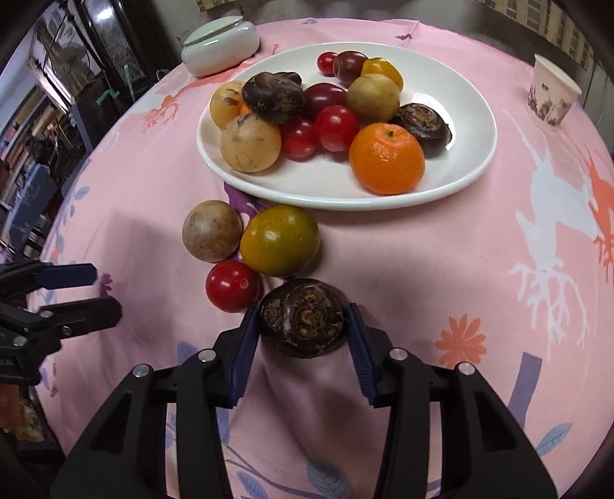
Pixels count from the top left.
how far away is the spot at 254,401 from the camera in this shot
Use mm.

roughly 113 mm

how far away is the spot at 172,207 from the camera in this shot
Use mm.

roughly 182 mm

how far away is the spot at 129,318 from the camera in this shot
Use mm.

roughly 149 mm

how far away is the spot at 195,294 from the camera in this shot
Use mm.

roughly 147 mm

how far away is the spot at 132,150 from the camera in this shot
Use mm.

roughly 239 mm

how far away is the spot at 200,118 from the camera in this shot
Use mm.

roughly 170 mm

